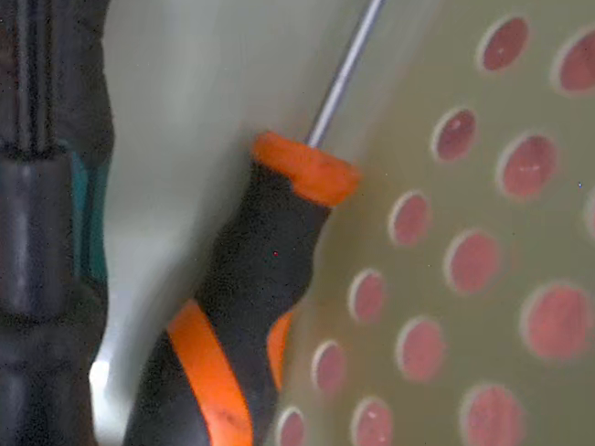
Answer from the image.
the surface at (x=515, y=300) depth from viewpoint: 9.9 cm
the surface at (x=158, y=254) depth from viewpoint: 13.8 cm
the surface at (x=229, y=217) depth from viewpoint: 14.0 cm
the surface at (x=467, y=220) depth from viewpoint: 10.9 cm
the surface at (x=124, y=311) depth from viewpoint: 14.0 cm
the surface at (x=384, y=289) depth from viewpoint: 12.0 cm
